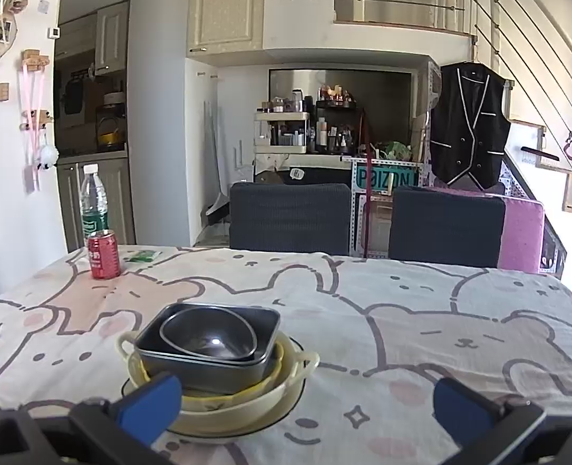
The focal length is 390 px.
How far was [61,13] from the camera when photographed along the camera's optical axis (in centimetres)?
222.7

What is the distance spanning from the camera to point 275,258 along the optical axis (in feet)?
2.863

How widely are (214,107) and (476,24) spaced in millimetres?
1865

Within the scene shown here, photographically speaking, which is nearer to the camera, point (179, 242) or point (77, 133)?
point (179, 242)

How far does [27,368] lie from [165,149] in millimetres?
2158

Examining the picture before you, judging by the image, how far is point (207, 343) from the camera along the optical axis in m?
0.406

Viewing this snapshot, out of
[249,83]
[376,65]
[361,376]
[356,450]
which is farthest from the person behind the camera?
[249,83]

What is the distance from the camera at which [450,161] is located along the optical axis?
2.072m

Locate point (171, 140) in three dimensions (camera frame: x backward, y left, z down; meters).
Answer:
(-2.417, 0.737, -0.604)

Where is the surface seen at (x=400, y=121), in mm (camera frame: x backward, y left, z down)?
(-2590, -784, -790)

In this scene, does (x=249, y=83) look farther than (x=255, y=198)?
Yes

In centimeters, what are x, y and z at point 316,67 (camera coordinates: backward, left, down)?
(-255.2, -19.6, -115.1)

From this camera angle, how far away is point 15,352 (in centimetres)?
48.0

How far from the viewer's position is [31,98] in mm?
1171

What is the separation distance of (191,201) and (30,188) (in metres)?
1.353

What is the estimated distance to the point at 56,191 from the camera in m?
1.386

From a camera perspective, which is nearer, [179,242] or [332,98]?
[332,98]

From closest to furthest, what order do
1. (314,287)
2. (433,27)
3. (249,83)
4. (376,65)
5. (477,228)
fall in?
1. (314,287)
2. (477,228)
3. (433,27)
4. (376,65)
5. (249,83)

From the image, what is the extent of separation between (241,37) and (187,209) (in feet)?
3.771

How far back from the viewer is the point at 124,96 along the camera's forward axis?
2.481m

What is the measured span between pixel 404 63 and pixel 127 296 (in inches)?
87.42

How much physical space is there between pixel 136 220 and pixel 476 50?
2444 mm

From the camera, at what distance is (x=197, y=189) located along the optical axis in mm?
2636
